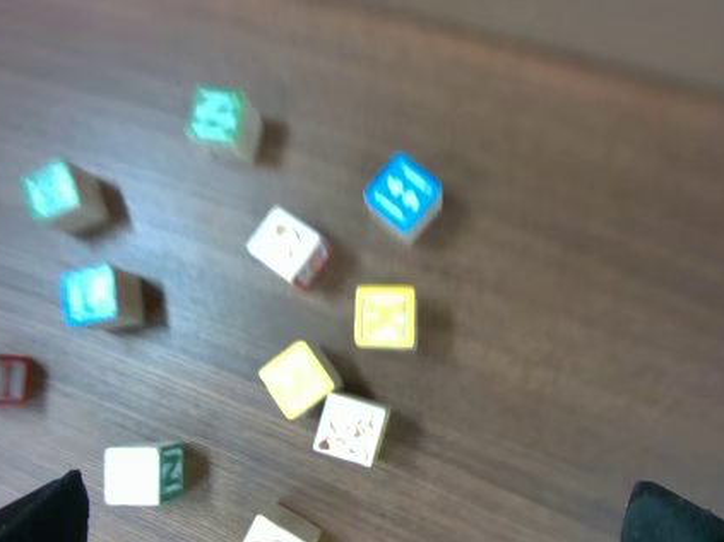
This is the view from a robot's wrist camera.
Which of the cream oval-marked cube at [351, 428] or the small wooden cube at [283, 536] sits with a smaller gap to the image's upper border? The cream oval-marked cube.
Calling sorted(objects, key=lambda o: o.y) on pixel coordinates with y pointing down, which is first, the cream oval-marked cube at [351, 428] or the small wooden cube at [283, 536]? The cream oval-marked cube.
